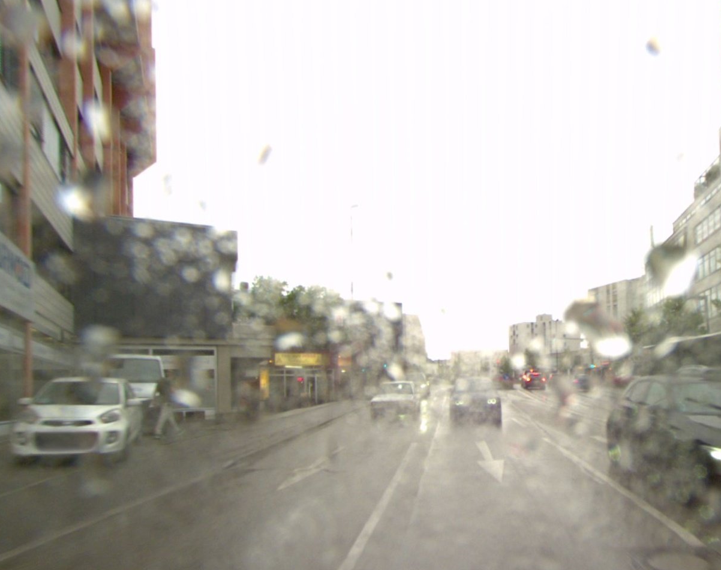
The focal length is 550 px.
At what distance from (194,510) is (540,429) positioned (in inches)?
373

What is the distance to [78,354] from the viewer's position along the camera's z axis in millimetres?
22949

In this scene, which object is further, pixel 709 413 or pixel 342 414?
pixel 342 414

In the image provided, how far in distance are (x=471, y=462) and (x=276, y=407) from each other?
93.0ft

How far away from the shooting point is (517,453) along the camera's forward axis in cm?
995

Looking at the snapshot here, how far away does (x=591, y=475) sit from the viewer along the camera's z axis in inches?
291

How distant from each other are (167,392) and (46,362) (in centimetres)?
595

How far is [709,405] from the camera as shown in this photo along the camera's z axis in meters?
6.51

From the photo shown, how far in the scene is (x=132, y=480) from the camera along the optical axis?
30.5 ft

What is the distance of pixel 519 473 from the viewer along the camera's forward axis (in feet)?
26.3

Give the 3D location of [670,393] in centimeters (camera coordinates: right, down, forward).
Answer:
(397, 135, 623)

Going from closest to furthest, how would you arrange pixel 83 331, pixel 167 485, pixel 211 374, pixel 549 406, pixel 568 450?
pixel 167 485 < pixel 568 450 < pixel 549 406 < pixel 83 331 < pixel 211 374

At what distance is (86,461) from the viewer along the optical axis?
32.0 ft

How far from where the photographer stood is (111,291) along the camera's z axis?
76.5ft

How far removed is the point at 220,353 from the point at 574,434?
1615 centimetres

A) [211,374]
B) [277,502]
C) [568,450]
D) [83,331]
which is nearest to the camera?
[277,502]

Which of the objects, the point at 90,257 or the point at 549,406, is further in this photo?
the point at 90,257

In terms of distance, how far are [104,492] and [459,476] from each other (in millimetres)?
5287

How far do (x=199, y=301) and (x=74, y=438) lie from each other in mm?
14456

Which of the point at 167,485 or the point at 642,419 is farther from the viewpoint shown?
the point at 167,485

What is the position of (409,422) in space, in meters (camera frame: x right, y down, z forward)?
(1.85, 4.83, 18.75)

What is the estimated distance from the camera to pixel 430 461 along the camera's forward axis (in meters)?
9.90

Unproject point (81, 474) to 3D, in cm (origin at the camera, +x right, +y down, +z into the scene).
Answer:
(-453, 327, 992)
